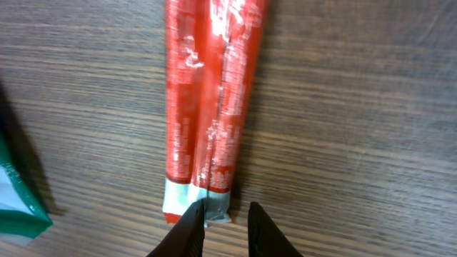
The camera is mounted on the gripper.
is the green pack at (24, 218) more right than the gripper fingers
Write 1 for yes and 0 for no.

0

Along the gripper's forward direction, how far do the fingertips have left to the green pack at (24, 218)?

3.5 centimeters

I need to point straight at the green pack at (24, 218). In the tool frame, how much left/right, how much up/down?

12.7 centimeters to the left / 4.1 centimeters down

